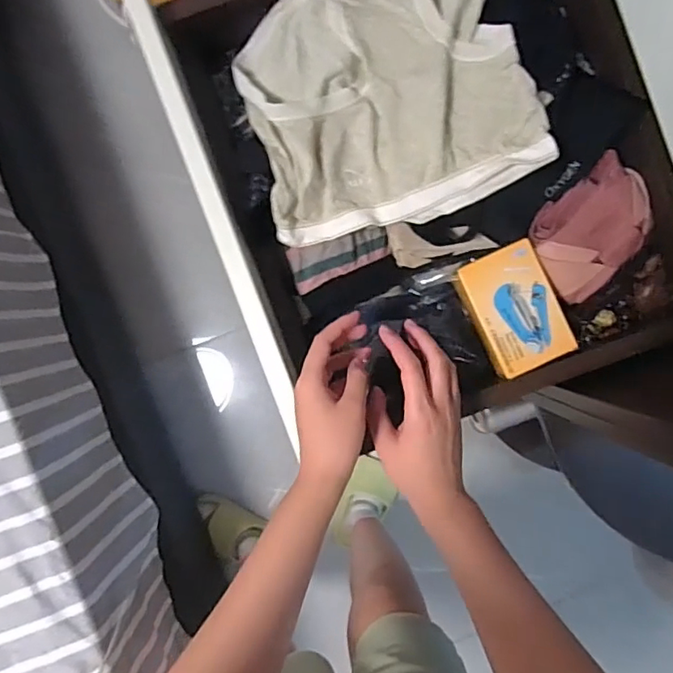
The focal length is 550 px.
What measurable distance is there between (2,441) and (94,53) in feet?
2.812

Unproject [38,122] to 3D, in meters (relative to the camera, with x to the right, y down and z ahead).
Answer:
(-0.558, -0.402, 1.047)

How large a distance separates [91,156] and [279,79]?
0.773m

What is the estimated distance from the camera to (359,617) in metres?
0.738

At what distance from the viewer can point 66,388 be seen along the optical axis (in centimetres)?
85.1

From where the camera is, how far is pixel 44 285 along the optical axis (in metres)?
0.878

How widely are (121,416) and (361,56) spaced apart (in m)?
0.831

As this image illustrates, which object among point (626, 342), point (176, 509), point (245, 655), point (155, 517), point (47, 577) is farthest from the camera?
point (176, 509)

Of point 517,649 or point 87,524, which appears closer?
point 517,649

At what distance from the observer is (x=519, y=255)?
0.503 m

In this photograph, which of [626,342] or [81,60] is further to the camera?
[81,60]

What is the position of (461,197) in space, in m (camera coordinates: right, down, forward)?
(0.110, -0.123, 0.481)

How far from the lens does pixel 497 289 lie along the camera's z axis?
50.6 centimetres

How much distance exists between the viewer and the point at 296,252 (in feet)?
1.754

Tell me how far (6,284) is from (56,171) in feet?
1.226

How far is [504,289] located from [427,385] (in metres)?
0.136

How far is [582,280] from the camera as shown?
51.7 cm

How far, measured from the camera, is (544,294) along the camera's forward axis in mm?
503

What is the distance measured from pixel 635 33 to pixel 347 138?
24.4 centimetres

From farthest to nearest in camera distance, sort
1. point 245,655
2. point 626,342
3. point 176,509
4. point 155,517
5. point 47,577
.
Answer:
1. point 176,509
2. point 155,517
3. point 47,577
4. point 626,342
5. point 245,655

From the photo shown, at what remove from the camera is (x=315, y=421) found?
0.416 m

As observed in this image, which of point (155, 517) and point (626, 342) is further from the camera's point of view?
point (155, 517)

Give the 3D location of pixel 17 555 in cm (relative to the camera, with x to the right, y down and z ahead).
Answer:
(-40.5, 27.8, 71.1)
